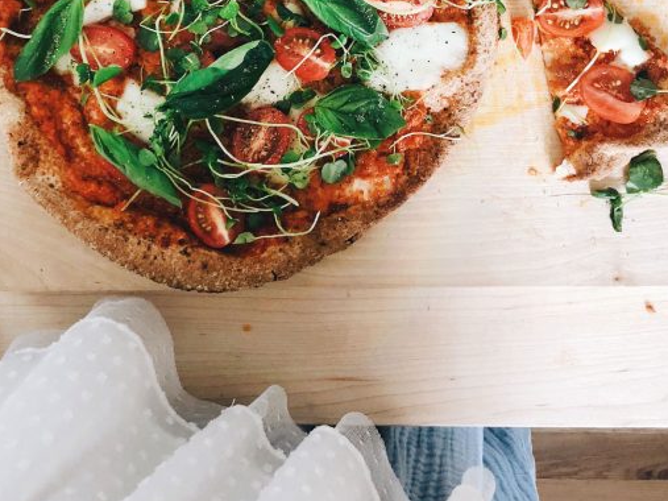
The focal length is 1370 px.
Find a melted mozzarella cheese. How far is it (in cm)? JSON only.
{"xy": [418, 56], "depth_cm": 66.0}
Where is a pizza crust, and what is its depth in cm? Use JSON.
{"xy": [190, 252], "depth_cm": 64.5}
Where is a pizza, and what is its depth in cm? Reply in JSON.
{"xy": [235, 25], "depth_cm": 65.7}
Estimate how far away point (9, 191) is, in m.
0.669
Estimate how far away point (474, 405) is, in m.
0.700
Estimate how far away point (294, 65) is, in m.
0.659
